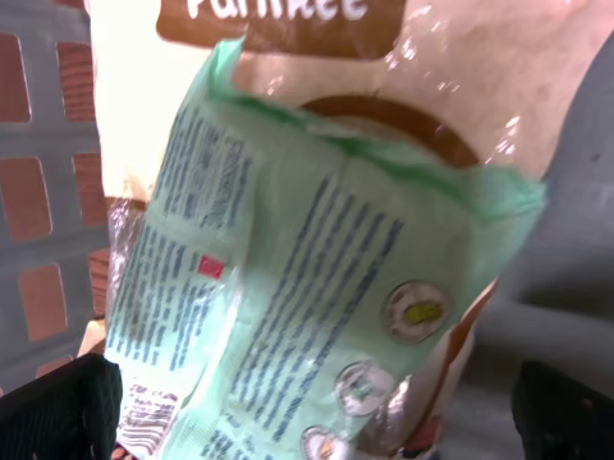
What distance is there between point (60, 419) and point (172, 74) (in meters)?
0.080

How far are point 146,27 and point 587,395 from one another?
0.415 feet

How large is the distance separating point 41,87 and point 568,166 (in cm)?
15.2

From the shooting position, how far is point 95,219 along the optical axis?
0.152 m

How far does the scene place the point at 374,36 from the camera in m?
0.086

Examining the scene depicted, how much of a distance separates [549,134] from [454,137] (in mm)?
26

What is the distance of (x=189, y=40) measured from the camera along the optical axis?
100 mm

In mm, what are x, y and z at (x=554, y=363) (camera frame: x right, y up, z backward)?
(68, -37, -112)

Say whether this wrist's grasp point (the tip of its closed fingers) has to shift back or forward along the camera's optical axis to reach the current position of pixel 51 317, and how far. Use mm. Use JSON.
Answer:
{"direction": "forward", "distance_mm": 49}

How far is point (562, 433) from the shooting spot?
78 mm

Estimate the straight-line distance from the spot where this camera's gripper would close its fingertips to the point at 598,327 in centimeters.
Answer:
7.5

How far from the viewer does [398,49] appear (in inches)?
3.39

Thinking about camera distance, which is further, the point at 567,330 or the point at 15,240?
the point at 15,240

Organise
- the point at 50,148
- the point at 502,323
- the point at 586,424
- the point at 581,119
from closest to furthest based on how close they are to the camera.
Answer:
the point at 586,424 < the point at 581,119 < the point at 502,323 < the point at 50,148

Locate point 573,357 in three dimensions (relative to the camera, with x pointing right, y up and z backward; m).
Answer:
(0.071, -0.034, -0.109)

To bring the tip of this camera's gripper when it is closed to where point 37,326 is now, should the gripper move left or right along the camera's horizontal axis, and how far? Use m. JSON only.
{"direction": "left", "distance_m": 0.092}

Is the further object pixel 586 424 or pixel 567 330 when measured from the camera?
pixel 567 330

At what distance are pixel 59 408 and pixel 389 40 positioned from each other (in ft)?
0.318

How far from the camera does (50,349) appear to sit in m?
0.145

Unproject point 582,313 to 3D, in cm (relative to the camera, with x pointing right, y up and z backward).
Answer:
(7.1, -2.2, -10.5)

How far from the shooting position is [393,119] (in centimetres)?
8.8

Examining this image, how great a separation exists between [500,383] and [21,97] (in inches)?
6.57

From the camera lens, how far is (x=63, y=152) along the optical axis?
139mm

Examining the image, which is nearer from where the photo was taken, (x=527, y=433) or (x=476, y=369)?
(x=527, y=433)

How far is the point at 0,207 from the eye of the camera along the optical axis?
127 millimetres

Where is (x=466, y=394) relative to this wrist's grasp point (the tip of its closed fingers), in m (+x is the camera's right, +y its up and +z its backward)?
(0.048, -0.016, -0.031)

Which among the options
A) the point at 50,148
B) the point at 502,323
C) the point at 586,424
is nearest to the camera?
the point at 586,424
